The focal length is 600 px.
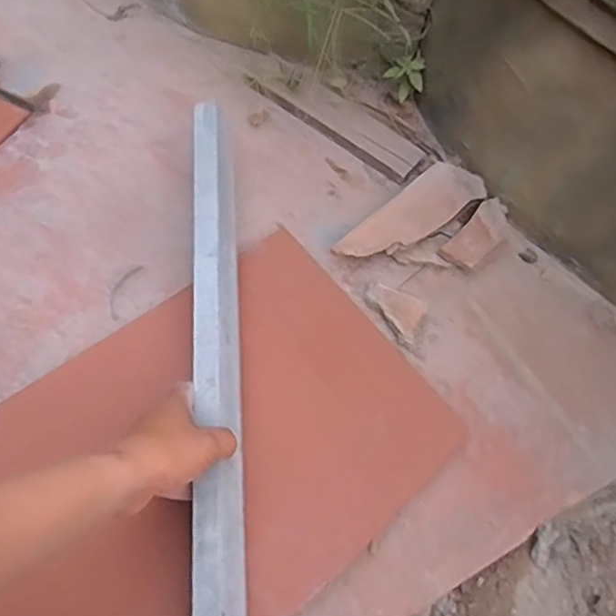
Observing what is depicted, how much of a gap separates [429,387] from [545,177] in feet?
0.91

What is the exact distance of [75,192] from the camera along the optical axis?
722 mm

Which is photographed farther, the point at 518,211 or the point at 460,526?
the point at 518,211

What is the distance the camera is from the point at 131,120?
0.79 metres

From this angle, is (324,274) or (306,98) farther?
(306,98)

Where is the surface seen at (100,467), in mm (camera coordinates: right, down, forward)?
(-139, 106, 399)

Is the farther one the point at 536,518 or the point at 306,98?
the point at 306,98

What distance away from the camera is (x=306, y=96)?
0.80 metres

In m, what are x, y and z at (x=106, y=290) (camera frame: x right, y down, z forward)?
(-0.224, -0.019, 0.664)

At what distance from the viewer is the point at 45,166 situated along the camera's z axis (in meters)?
0.74

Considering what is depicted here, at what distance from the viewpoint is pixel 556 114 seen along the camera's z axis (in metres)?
0.64

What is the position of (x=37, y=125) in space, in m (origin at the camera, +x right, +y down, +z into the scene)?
(-0.345, -0.234, 0.766)

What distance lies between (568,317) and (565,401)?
108 mm

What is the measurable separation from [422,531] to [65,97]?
0.69 metres

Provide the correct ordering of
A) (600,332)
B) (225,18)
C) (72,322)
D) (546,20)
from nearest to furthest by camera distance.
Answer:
(546,20) < (72,322) < (600,332) < (225,18)

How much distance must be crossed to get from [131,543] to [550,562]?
424 mm

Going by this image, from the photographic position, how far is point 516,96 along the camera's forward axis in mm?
667

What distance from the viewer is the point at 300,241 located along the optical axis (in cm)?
71.5

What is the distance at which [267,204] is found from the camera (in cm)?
73.9

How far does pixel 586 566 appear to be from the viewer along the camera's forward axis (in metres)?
0.63

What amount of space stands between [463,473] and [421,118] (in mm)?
487

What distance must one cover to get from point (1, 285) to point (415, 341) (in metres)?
0.46

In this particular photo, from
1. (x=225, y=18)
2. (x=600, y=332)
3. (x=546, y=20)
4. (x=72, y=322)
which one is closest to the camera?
(x=546, y=20)
